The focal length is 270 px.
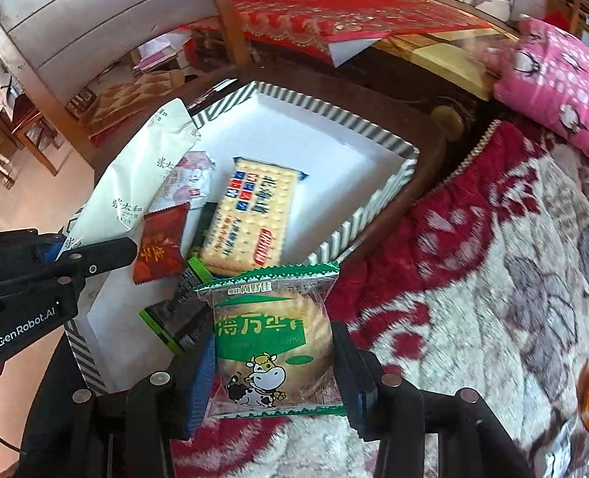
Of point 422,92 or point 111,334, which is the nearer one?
point 111,334

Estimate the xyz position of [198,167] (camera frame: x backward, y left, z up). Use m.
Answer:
(-0.252, 0.093, 0.072)

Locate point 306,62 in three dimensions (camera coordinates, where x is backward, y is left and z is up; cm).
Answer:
(-62.9, -4.3, 47.8)

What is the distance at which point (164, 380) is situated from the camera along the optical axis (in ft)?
0.217

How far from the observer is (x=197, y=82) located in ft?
1.344

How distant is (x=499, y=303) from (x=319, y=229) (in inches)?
6.63

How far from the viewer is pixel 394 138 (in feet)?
0.731

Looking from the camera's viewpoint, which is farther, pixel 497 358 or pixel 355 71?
pixel 355 71

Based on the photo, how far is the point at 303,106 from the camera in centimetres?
28.3

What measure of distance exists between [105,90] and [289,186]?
1.104 m

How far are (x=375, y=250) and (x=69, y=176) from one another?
1.558 m

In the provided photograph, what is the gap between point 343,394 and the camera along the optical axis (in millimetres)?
81

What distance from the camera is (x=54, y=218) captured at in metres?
0.946

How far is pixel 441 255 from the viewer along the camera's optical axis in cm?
21.5

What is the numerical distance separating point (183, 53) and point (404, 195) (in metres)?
1.629

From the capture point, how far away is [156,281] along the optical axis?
21.6 centimetres

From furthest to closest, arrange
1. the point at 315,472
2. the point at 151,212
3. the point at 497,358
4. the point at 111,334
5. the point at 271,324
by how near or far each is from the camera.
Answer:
the point at 151,212, the point at 111,334, the point at 497,358, the point at 315,472, the point at 271,324

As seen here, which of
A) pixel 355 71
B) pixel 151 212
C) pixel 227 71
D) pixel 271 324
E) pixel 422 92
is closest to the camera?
pixel 271 324

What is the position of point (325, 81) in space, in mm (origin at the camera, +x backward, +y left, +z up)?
(-352, -49, 231)

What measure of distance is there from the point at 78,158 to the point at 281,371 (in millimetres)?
1661

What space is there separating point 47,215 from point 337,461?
5.096 ft

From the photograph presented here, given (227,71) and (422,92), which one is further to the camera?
(422,92)

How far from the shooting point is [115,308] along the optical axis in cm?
20.6
